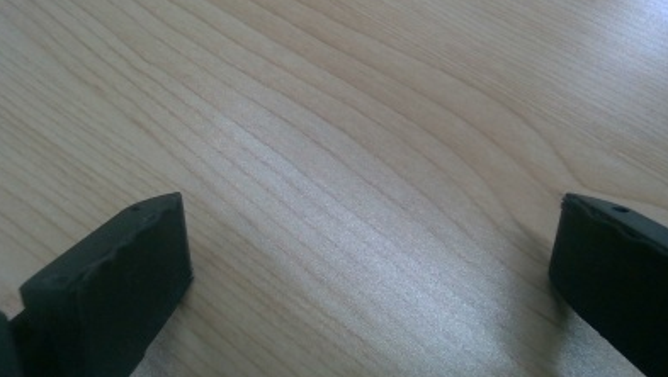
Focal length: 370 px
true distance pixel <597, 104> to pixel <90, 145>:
0.163 meters
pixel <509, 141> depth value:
0.114 meters
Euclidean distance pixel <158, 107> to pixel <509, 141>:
0.112 meters
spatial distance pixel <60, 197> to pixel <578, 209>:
0.134 meters
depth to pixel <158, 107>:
0.120 meters
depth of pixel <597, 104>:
0.120 meters
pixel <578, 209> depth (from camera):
0.076 meters
